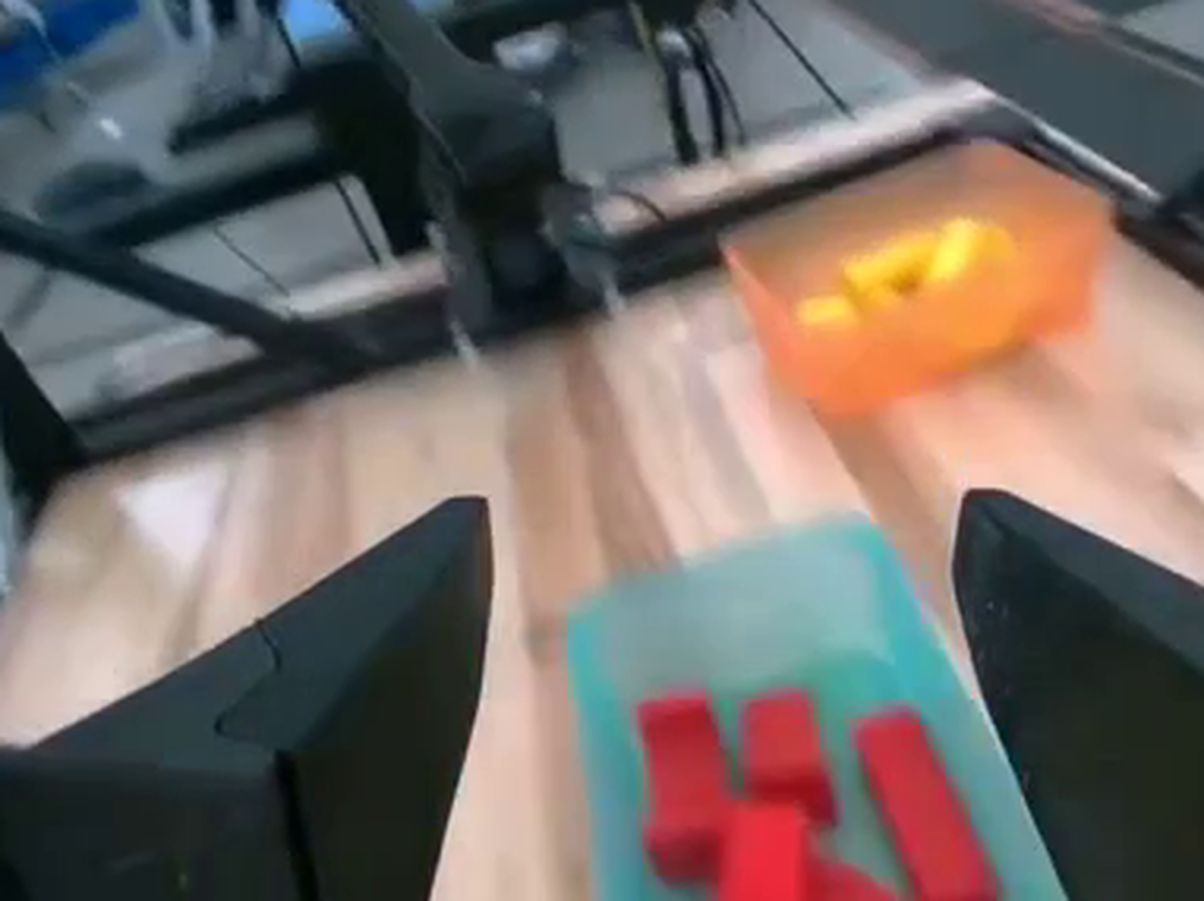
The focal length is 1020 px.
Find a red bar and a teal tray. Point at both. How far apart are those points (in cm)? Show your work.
Red bar: pixel (783, 726), depth ~ 38.8 cm
Teal tray: pixel (795, 612), depth ~ 42.0 cm
Gap in the image plane ~ 3.7 cm
Depth gap = 42.0 - 38.8 = 3.2 cm
Total distance = sqrt(gap in the image plane**2 + depth gap**2) = sqrt(3.7**2 + 3.2**2) = 4.9 cm
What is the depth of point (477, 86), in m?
0.655
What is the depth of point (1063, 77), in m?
2.988
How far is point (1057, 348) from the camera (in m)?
0.558
